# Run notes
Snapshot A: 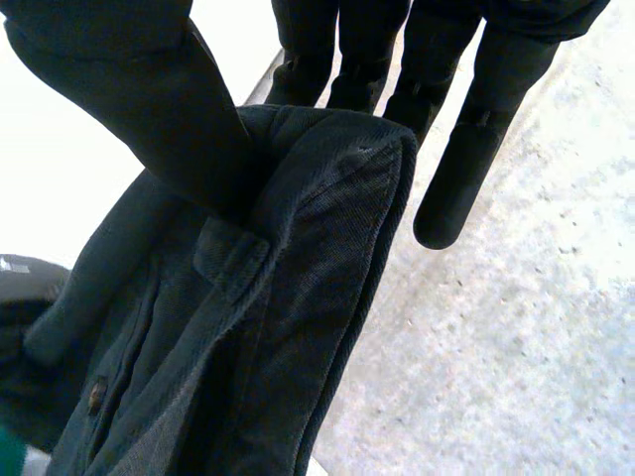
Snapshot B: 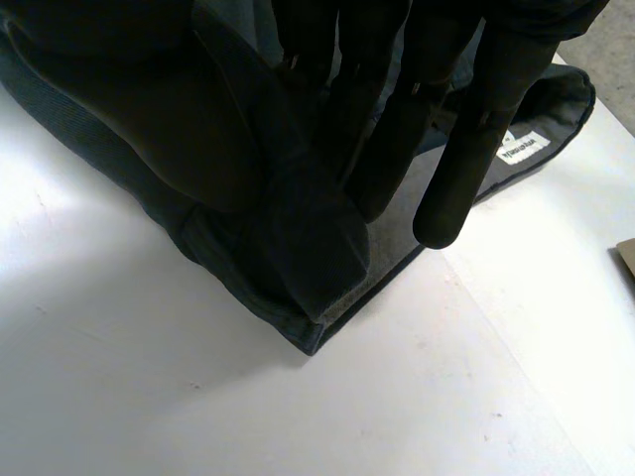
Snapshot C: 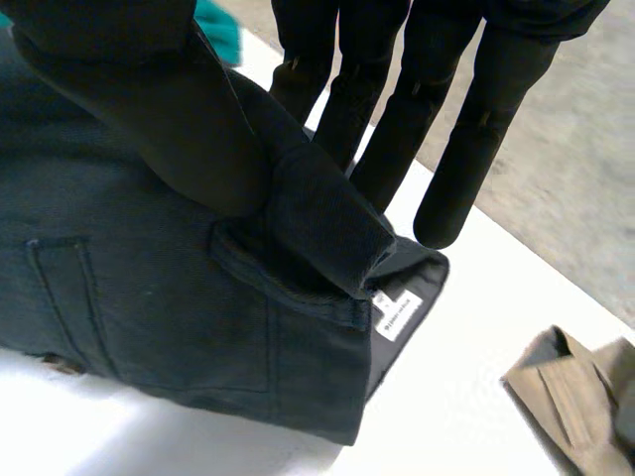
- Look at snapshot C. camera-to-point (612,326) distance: 20 inches.
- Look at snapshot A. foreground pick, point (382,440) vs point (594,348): Point (594,348).
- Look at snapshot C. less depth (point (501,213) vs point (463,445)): Point (463,445).
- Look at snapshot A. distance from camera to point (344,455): 28 inches.
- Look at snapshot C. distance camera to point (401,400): 10 inches.
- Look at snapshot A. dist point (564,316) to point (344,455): 18 inches.
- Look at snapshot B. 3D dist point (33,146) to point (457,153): 6 inches.
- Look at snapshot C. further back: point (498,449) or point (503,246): Point (503,246).
